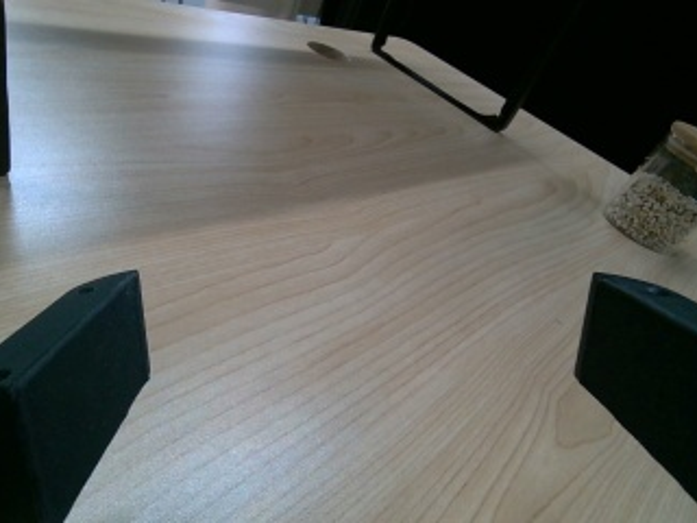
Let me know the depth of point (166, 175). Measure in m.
0.288 m
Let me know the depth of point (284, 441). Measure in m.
0.178 m
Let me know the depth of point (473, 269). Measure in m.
0.334 m
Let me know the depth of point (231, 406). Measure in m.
0.182 m
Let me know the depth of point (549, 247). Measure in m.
0.413 m
